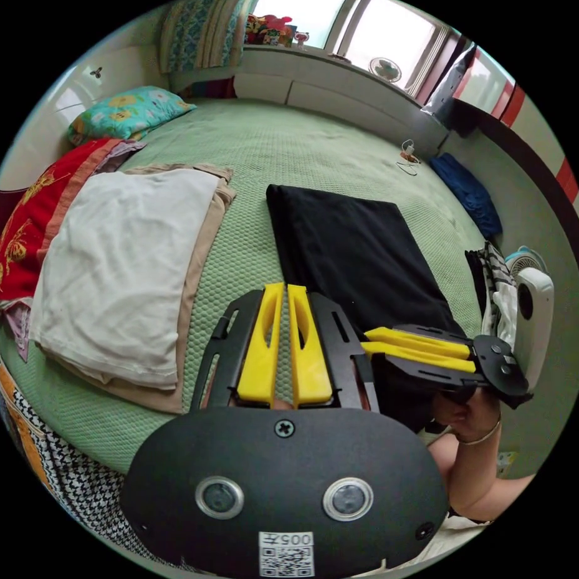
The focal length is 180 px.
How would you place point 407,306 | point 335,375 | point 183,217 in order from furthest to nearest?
point 407,306 > point 183,217 > point 335,375

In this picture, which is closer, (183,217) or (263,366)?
(263,366)

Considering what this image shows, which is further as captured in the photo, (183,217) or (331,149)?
(331,149)

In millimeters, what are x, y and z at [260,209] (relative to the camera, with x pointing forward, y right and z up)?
(274, -48, 133)

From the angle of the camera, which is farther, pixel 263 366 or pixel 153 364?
pixel 153 364

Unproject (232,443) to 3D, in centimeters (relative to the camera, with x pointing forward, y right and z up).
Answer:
(3.9, -1.8, -4.7)

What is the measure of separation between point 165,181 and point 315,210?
26.6 cm

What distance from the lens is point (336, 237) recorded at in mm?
283

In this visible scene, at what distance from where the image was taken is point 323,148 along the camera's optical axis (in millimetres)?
481

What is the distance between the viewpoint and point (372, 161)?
55.8cm

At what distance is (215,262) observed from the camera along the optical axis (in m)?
0.220

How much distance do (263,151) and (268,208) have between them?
0.248m

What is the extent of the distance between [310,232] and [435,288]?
0.284m

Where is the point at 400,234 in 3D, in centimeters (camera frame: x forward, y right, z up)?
(33.7, 24.7, 12.5)

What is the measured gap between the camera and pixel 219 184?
25.6cm

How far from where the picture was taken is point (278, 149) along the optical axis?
1.289ft

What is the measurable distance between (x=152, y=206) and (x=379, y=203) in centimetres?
45.4

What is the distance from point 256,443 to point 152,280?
195 mm

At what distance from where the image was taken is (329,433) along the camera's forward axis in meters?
0.043

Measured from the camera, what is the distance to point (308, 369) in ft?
0.231

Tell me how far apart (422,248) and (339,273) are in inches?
10.86

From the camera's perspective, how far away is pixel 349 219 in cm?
31.1

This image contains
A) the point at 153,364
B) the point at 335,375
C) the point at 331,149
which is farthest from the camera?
the point at 331,149
